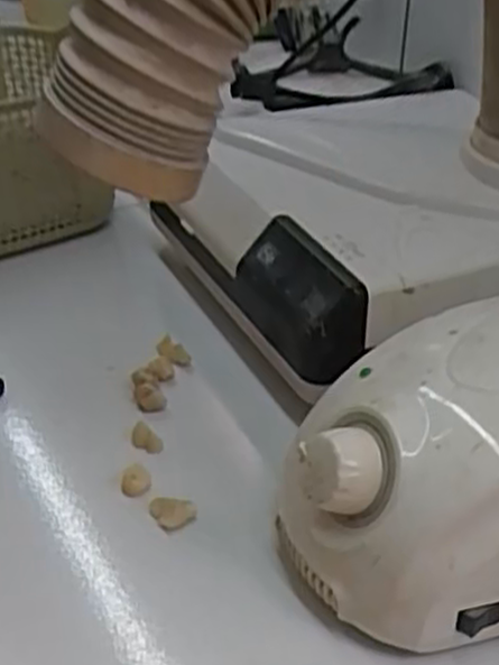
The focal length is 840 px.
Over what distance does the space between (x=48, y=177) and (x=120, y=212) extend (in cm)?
8.4

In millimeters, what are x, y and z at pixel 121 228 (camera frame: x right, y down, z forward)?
(-74, -57, 542)

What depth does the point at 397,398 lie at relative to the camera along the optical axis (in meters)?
0.28

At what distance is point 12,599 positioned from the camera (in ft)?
1.09

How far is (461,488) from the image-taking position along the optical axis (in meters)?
0.25

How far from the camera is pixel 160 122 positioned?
331 millimetres

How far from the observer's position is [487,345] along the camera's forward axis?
29.1cm

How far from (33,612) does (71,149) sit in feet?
0.58

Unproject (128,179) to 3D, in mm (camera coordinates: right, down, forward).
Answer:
(-41, -51, 324)

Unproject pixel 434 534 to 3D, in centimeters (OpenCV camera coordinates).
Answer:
(5.8, 6.3, 25.0)

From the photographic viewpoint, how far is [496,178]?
0.41m

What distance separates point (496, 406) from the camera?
26.4 cm

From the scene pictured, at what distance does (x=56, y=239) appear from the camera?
1.738ft

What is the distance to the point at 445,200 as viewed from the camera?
0.41 meters
